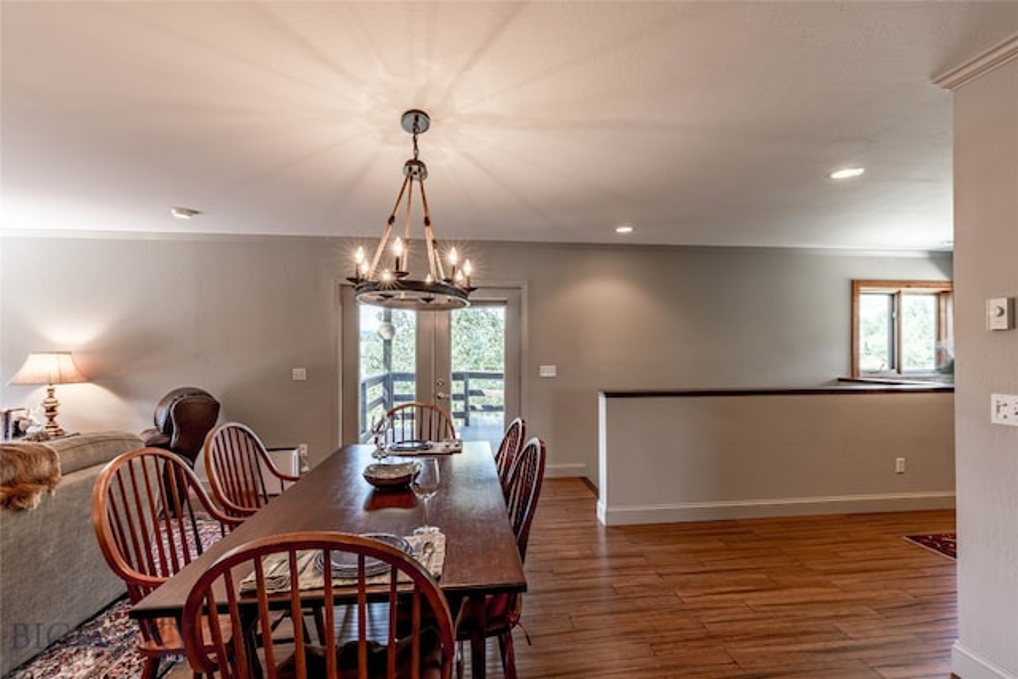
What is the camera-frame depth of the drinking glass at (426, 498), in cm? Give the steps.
Edges: (426, 458), (426, 529)
Physical size across the view ≈ 25.1 cm
Size in the image = 529 − 458 = 71 px
Focal length ≈ 480 px
Distance from the camera = focal length × physical size / size in the image = 480 × 25.1 / 71 = 169.7 cm
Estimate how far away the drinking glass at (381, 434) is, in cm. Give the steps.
Edges: (380, 416), (380, 459)
Physical size across the view ≈ 25.2 cm
Size in the image = 459 − 416 = 43 px
Distance from the camera = focal length × physical size / size in the image = 480 × 25.2 / 43 = 281.3 cm
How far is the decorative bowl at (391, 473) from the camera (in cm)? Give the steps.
Edges: (362, 474), (419, 473)
Physical size across the view ≈ 24.4 cm
Size in the image = √((419 − 362)² + (474 − 473)²) = 57 px
Distance from the camera = focal length × physical size / size in the image = 480 × 24.4 / 57 = 205.5 cm
